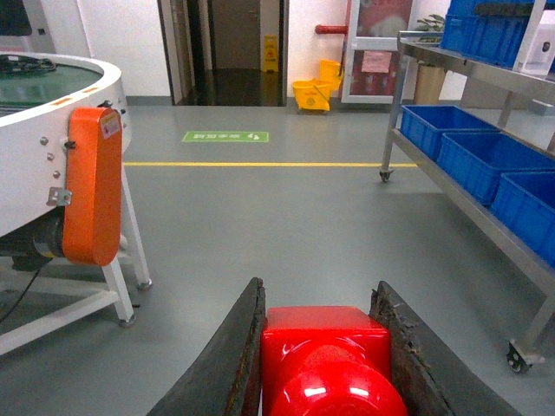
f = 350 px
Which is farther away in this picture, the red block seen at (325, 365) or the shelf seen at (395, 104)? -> I think the shelf.
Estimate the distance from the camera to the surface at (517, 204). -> Maybe 122.7cm.
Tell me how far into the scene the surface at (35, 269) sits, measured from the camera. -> 106.3cm or so.
